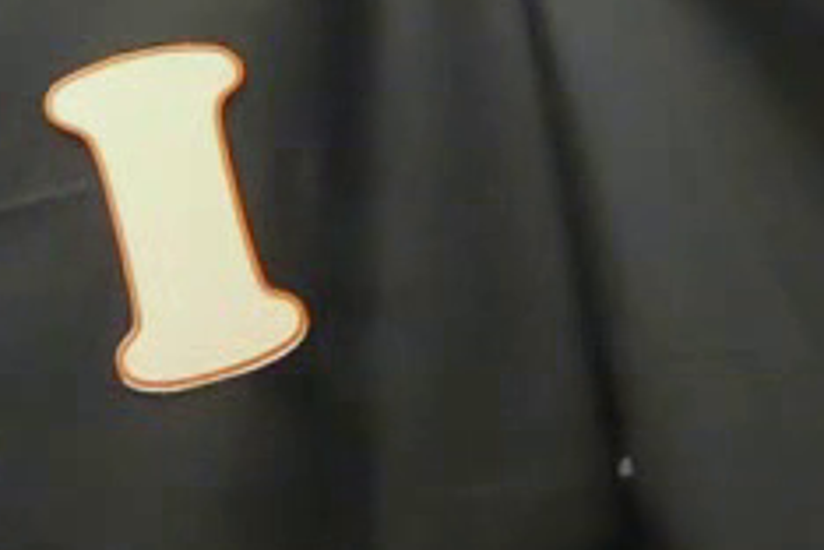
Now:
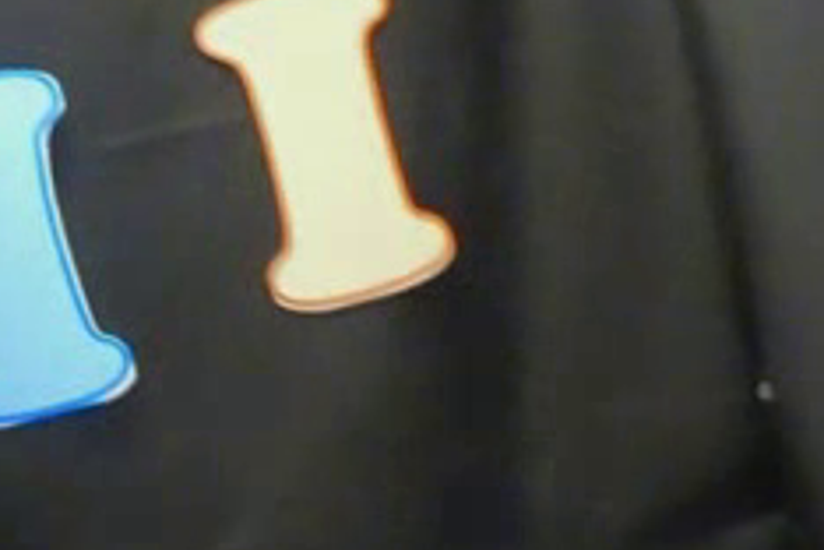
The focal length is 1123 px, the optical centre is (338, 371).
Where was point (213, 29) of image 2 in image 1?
[62, 98]
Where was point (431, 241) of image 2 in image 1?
[284, 319]
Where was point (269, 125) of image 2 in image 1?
[118, 198]
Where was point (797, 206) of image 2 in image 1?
[658, 278]
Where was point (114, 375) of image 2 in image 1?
out of view
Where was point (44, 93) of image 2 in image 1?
out of view
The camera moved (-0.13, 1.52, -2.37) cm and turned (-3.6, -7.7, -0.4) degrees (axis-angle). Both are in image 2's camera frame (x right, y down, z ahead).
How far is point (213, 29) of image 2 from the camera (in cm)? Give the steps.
In image 1: (62, 98)
Lens distortion: too large to triangulate
Depth ≈ 88.0 cm
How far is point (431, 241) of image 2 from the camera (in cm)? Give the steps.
In image 1: (284, 319)
Lens distortion: too large to triangulate
Depth ≈ 95.0 cm
